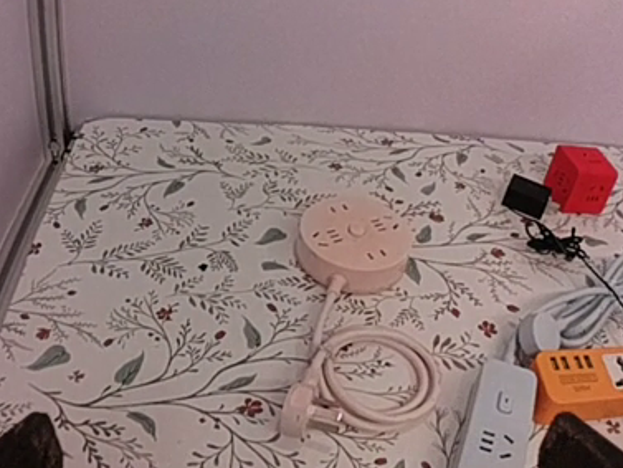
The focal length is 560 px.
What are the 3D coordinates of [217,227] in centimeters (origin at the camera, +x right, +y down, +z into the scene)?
(-8.7, -0.6, 51.6)

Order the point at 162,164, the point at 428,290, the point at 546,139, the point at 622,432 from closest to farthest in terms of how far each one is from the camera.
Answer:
the point at 622,432 < the point at 428,290 < the point at 162,164 < the point at 546,139

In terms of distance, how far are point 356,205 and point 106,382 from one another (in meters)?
0.269

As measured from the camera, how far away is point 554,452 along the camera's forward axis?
0.311 feet

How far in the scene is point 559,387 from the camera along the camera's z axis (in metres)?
0.377

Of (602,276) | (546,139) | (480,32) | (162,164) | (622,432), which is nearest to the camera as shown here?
(622,432)

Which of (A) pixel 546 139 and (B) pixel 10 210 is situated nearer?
(B) pixel 10 210

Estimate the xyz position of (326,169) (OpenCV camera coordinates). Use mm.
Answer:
(16, -70, 614)

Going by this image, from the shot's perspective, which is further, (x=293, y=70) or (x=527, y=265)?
(x=293, y=70)

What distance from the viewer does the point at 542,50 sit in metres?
0.648

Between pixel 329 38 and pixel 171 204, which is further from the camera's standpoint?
pixel 329 38

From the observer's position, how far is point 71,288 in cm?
43.2

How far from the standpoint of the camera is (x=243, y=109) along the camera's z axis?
663mm

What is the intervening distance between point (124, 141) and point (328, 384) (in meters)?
0.376

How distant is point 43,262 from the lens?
1.477ft

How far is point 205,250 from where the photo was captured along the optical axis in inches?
19.29

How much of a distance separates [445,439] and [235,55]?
1.513 ft

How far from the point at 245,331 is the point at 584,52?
558 mm

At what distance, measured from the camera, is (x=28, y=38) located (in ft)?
1.754

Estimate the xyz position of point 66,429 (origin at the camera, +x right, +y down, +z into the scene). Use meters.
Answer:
(-0.160, 0.134, 0.338)

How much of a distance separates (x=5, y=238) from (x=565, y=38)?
695 mm

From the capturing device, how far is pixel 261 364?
0.407 metres

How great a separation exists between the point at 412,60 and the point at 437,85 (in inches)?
1.91
